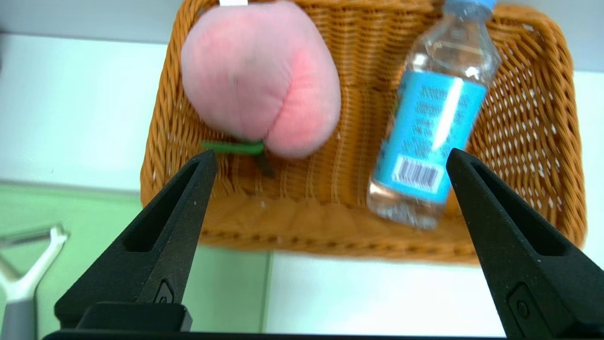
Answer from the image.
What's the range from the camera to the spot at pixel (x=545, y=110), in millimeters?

Looks like 224 millimeters.

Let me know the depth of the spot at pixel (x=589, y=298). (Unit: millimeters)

About 63 millimeters from the camera.

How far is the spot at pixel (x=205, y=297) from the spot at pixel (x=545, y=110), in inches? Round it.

Close to 12 inches.

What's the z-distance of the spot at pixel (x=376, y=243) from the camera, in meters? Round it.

That's 0.19 meters.

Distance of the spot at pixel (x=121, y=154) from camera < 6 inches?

No.

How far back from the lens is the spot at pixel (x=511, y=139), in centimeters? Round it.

It's about 25 centimeters away.

